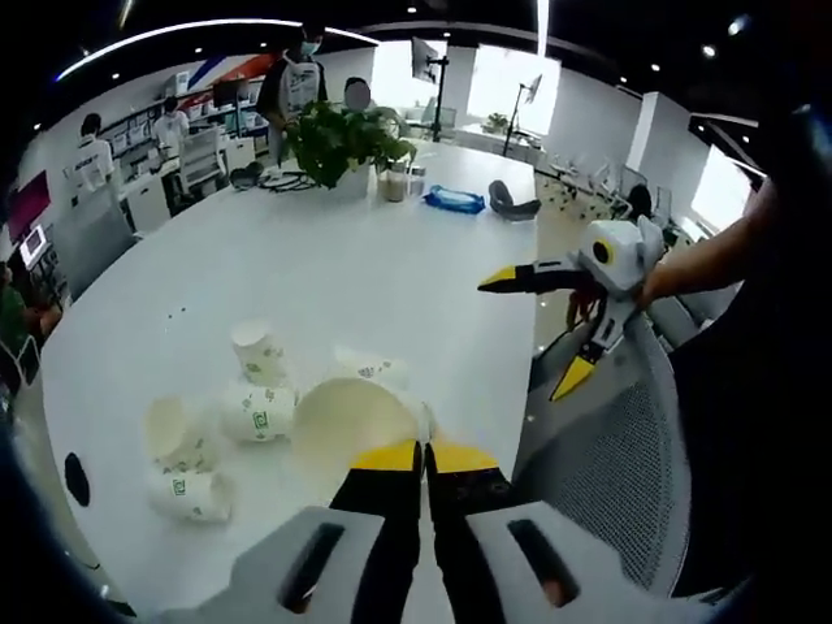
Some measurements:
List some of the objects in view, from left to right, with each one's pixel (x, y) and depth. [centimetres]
- green potted plant: [329, 143]; 56.6 cm
- clear glass jar: [395, 178]; 73.6 cm
- clear glass jar: [417, 174]; 77.9 cm
- blue wet wipes pack: [440, 196]; 75.6 cm
- green potted plant: [495, 124]; 334.4 cm
- dark gray curved object: [501, 199]; 78.3 cm
- gray mesh chair: [628, 178]; 199.4 cm

